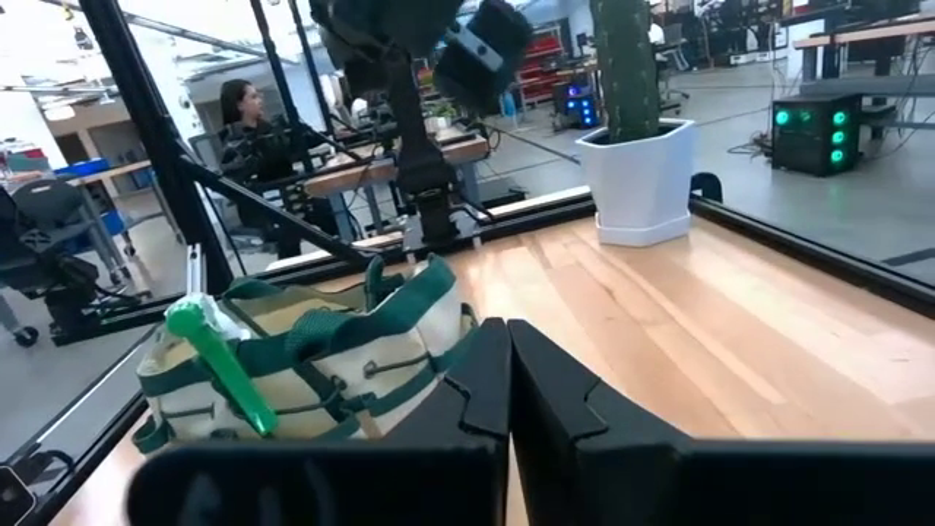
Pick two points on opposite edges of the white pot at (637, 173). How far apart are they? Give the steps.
Physical span ≈ 12.0 cm
Edge pixels: (593, 192), (691, 176)
Span in the image = √((691 − 593)² + (192 − 176)²) = 99 px
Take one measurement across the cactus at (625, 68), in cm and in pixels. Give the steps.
Physical span ≈ 6.2 cm
Edge pixels: (601, 72), (655, 65)
Span in the image = √((655 − 601)² + (72 − 65)²) = 54 px
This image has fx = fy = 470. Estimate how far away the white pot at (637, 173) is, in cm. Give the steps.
Depth = focal length × physical span / span in the image = 470 × 12.0 / 99 = 57.0 cm
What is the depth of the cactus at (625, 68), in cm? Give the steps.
Depth = focal length × physical span / span in the image = 470 × 6.2 / 54 = 54.0 cm
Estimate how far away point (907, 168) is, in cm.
288.2
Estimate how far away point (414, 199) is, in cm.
73.7
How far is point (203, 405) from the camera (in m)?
0.259
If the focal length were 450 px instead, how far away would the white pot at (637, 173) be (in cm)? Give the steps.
Depth = focal length × physical span / span in the image = 450 × 12.0 / 99 = 54.5 cm
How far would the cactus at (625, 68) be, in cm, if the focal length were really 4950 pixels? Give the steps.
Depth = focal length × physical span / span in the image = 4950 × 6.2 / 54 = 568.3 cm
